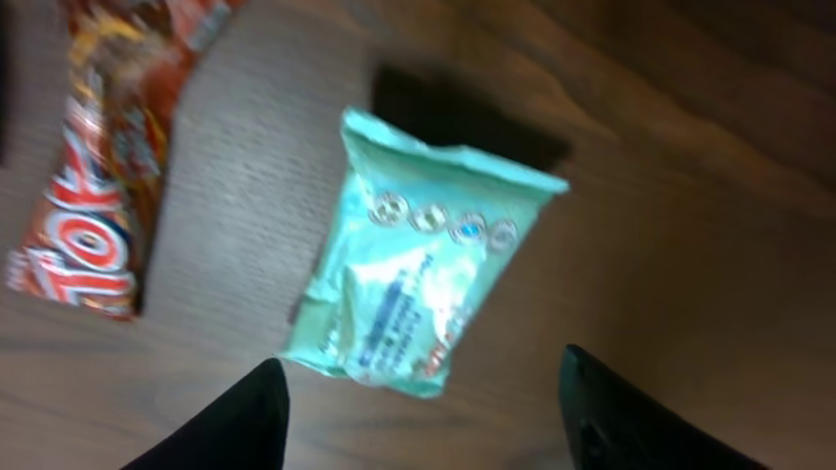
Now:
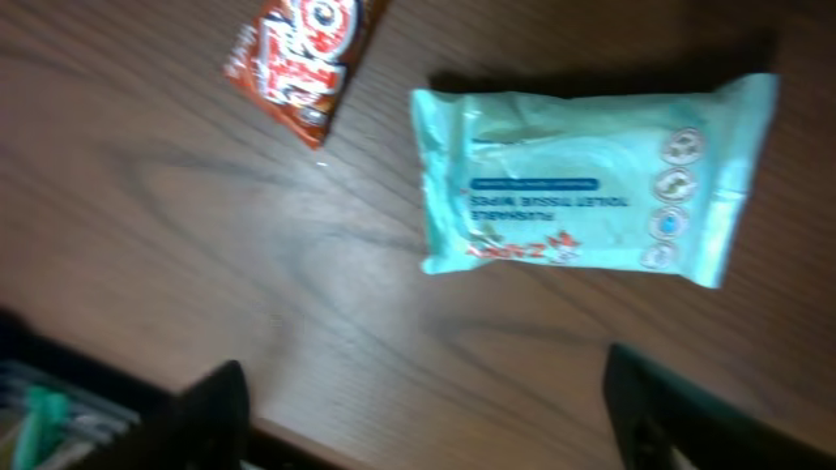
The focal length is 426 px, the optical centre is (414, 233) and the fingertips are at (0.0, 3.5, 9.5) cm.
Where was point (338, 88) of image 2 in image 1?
[134, 283]
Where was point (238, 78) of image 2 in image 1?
[24, 291]
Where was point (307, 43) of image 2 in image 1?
[82, 261]
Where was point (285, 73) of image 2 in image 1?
[70, 283]
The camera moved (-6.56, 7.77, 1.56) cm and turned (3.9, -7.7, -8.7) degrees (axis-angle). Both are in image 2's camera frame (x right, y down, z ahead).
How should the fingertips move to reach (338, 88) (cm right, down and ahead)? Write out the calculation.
Match in image 1: (134, 283)
Lens distortion: small
Corrected for the turn = (134, 283) rotated by (-3.9, 7.7, 8.7) degrees = (202, 272)
Parallax in y = 272 - 88 = 184 px
Pixels from centre = 272 - 233 = 39 px
Depth = (focal length × move down - pixels from centre × move ahead) / parallax = (426 × 7.77 - 39 × 1.56) / 184 = (3310.02 - 60.84) / 184 = 3249.18 / 184 = 17.7 cm
Right of the camera = (x - centre x) × depth / focal length = (338 - 414) × 17.7 / 426 = -3.2 cm
Down from the camera = (y - centre y) × depth / focal length = (88 - 233) × 17.7 / 426 = -6.0 cm
From the fingertips = (right, down, depth) - fingertips = (-3.2, -6.0, 17.7) - (0.0, 3.5, 9.5) = (-3.2, -9.5, 8.2) cm
Would closing now pinch that exact spot? no
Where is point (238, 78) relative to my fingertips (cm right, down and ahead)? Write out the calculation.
Match in image 1: (24, 291)
Lens distortion: small
Corrected for the turn = (24, 291) rotated by (-3.9, 7.7, 8.7) degrees = (110, 263)
Parallax in y = 263 - 78 = 185 px
Pixels from centre = 263 - 233 = 30 px
Depth = (focal length × move down - pixels from centre × move ahead) / parallax = (426 × 7.77 - 30 × 1.56) / 185 = (3310.02 - 46.8) / 185 = 3263.22 / 185 = 17.6 cm
Right of the camera = (x - centre x) × depth / focal length = (238 - 414) × 17.6 / 426 = -7.3 cm
Down from the camera = (y - centre y) × depth / focal length = (78 - 233) × 17.6 / 426 = -6.4 cm
From the fingertips = (right, down, depth) - fingertips = (-7.3, -6.4, 17.6) - (0.0, 3.5, 9.5) = (-7.3, -9.9, 8.1) cm
Would closing now pinch that exact spot? no
